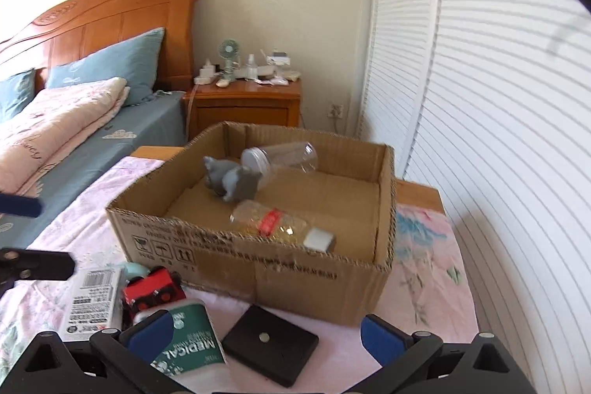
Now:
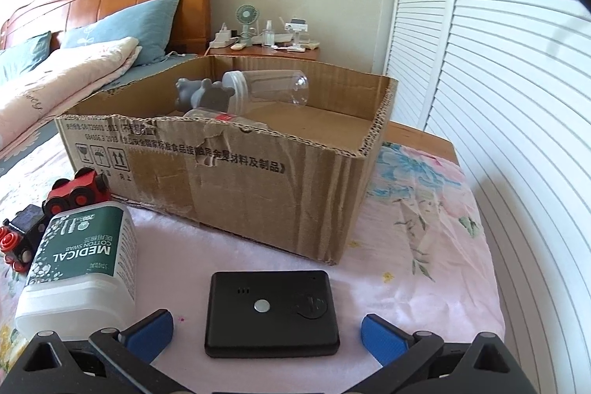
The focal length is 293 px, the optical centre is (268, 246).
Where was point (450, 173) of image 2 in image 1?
[438, 226]
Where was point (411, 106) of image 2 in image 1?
[394, 136]
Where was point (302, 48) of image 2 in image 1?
[285, 81]
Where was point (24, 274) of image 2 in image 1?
hidden
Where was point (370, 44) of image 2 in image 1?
[349, 72]
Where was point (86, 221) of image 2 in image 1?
[180, 320]
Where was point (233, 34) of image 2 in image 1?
[217, 69]
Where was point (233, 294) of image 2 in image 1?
[301, 359]
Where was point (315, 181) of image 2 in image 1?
[357, 284]
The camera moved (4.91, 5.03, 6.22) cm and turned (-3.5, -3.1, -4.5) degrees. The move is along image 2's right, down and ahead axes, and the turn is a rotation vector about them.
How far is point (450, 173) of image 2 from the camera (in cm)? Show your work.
In image 1: (438, 226)
Lens distortion: too large to triangulate
Depth: about 26.5 cm
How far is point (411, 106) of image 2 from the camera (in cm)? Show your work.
In image 1: (394, 136)
Lens distortion: too large to triangulate
Depth: about 78.5 cm
